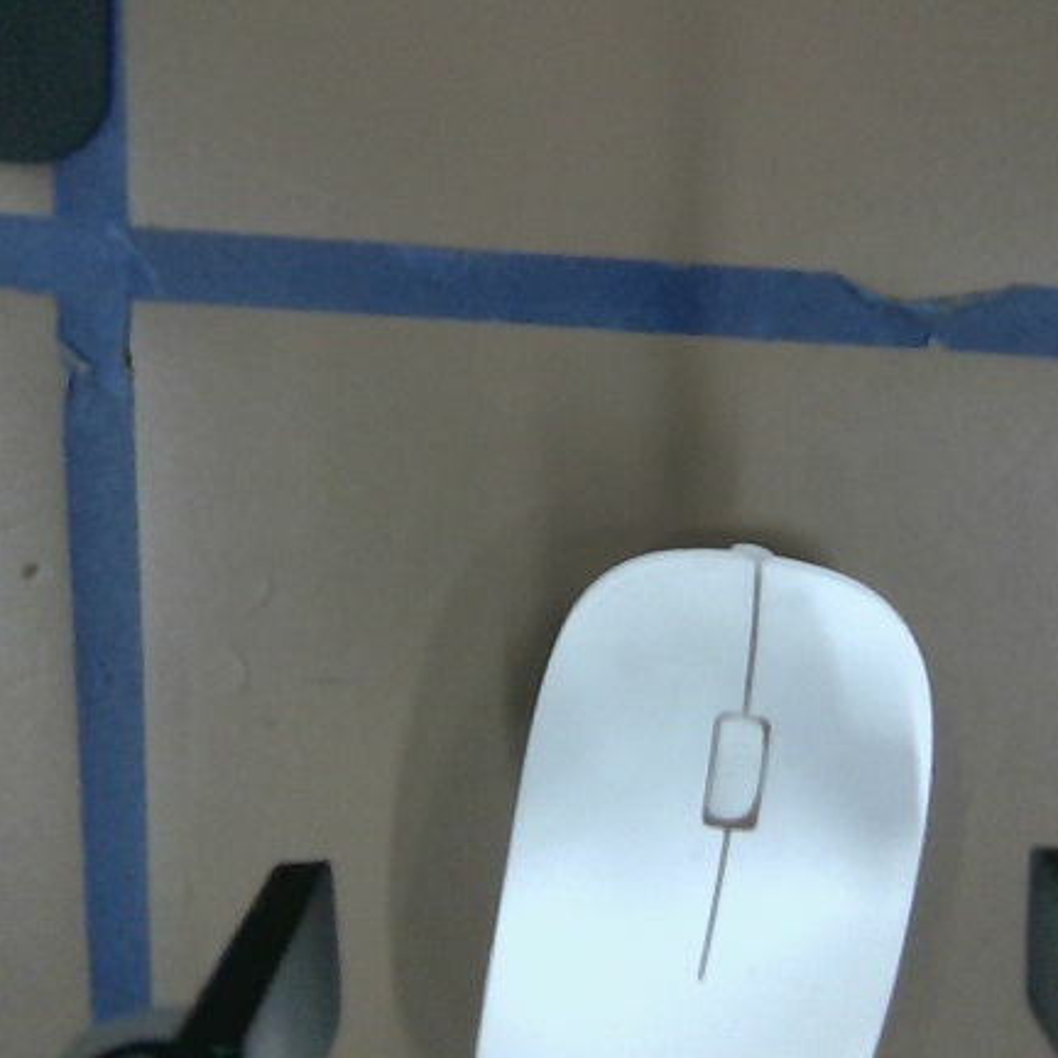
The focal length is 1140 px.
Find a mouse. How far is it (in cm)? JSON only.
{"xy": [728, 765], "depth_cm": 15.4}
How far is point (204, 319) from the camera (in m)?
0.155
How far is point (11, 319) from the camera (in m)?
0.155
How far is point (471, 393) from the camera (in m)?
0.159
